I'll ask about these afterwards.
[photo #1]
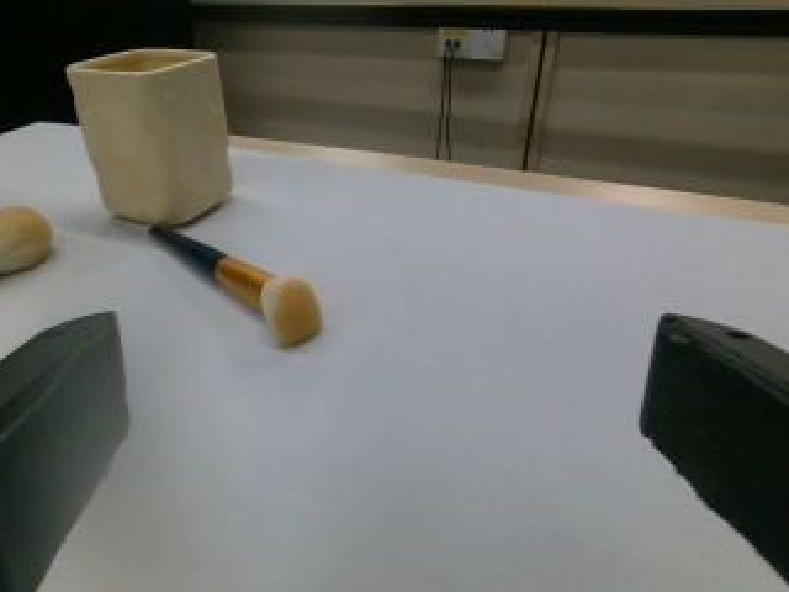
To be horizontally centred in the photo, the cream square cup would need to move right.
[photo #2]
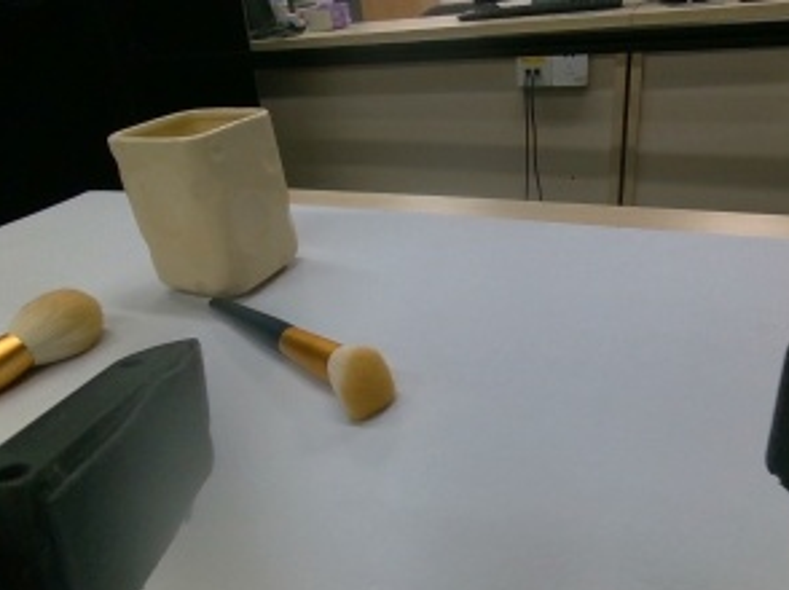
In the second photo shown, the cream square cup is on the left.
